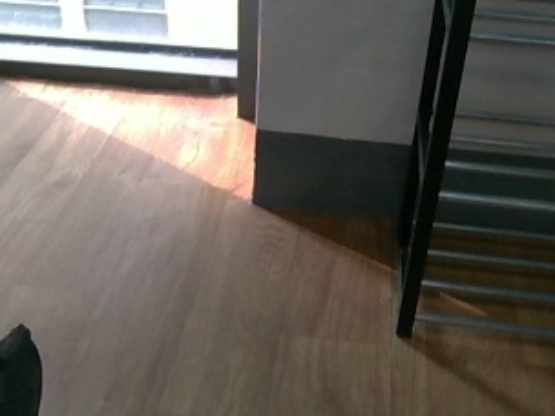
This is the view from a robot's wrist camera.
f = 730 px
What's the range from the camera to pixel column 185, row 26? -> about 55.7 in
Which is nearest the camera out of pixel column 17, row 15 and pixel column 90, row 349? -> pixel column 90, row 349
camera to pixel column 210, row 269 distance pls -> about 34.4 in
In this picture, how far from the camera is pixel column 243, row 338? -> about 30.8 in
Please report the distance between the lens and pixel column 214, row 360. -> about 29.7 in
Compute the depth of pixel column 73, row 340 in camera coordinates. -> about 30.4 in
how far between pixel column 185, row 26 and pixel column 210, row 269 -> about 27.4 in
